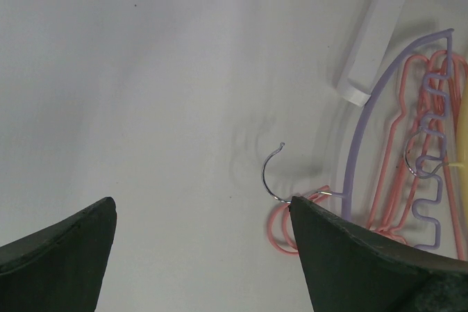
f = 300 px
Looking at this frame, should the TCP go left to align with the metal hook near column 316, row 191?
[A] No
[B] Yes
Answer: A
What's the remaining forward stroke to the metal hook near column 316, row 191?
[A] 20.4 cm
[B] 4.8 cm
[C] 9.9 cm
Answer: C
